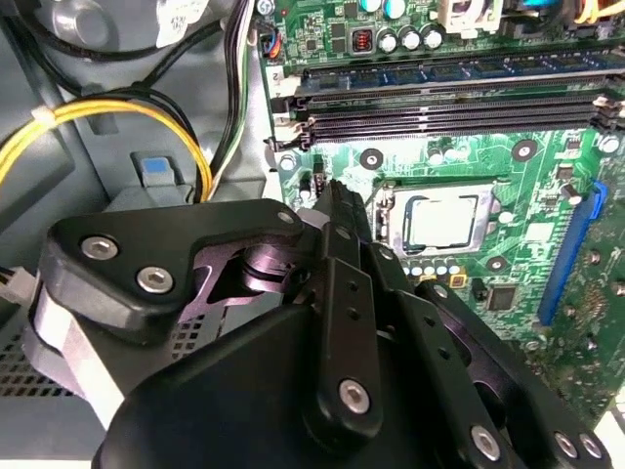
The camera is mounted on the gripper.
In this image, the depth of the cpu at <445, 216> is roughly 0.210 metres.
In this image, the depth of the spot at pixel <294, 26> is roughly 0.164 metres.
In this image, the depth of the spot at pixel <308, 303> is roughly 0.095 metres.
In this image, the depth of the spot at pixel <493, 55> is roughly 0.162 metres.
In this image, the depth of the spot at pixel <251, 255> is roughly 0.111 metres.
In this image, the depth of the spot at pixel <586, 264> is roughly 0.204 metres.
